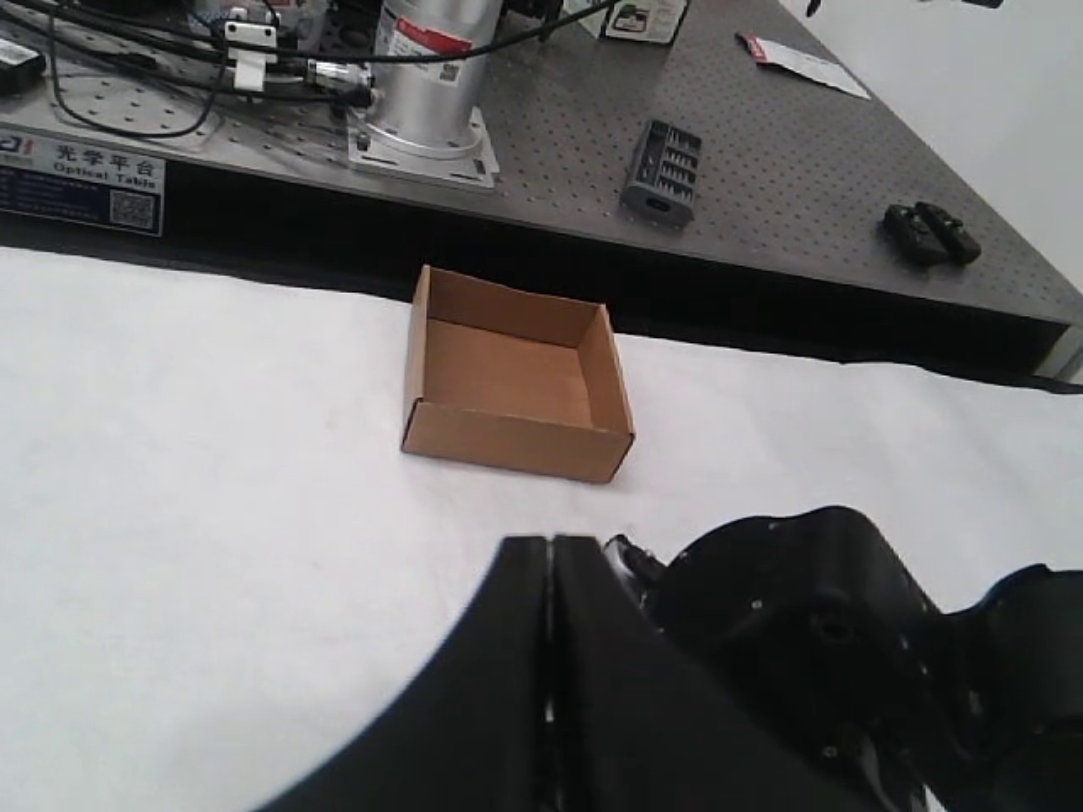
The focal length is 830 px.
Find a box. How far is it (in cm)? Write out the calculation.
Location: (511, 378)
Edges: (406, 357), (626, 395)
Apparent size = √((626 - 406)² + (395 - 357)²) = 223 px
True size ≈ 15.9 cm
Depth = focal length · true size / apparent size = 830 · 15.9 / 223 = 59.2 cm
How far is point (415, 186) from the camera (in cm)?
70.4
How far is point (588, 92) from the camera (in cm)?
98.9
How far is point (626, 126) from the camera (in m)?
0.952
